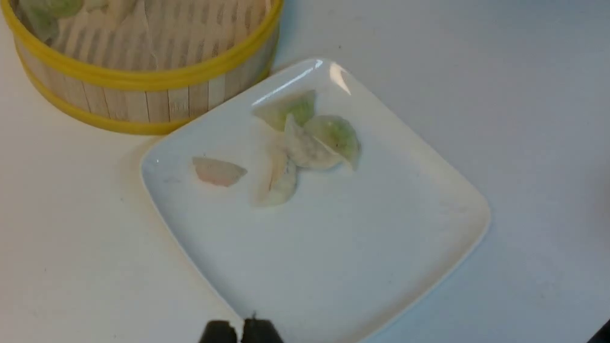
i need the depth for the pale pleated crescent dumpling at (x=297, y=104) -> Approximately 523 mm
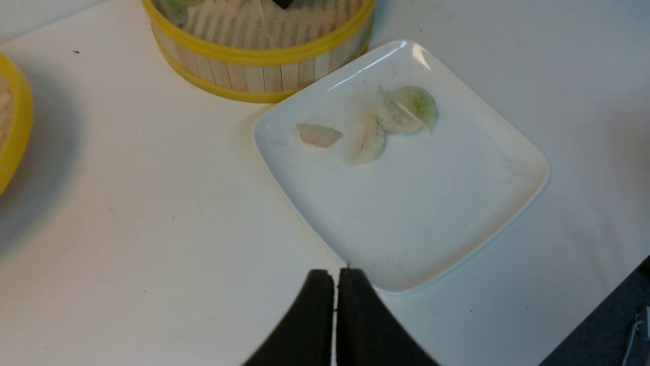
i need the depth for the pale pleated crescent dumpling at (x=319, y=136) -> Approximately 484 mm
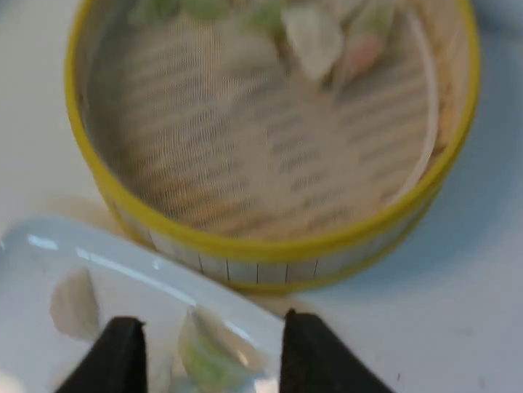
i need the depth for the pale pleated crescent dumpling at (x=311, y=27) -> Approximately 455 mm
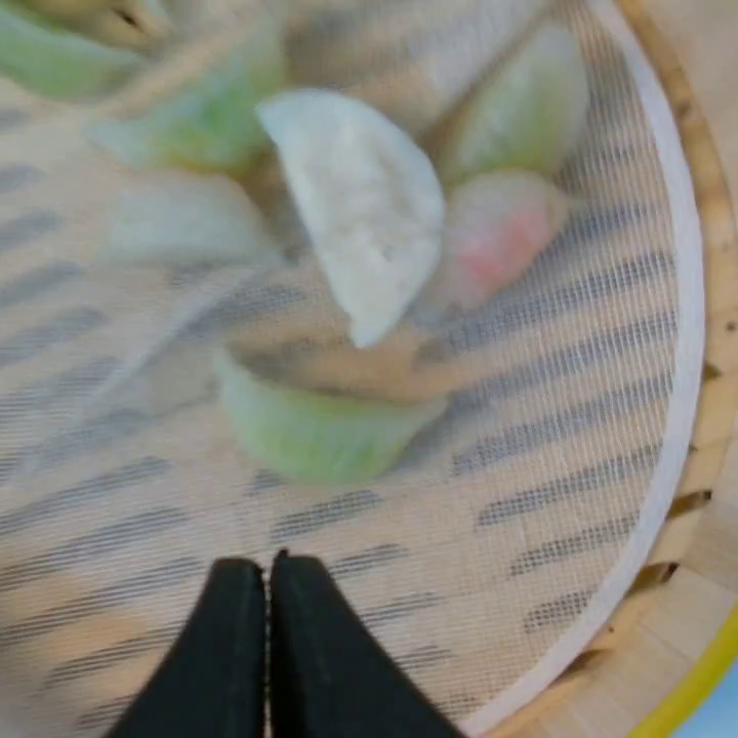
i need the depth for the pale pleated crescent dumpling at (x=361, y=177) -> Approximately 218 mm
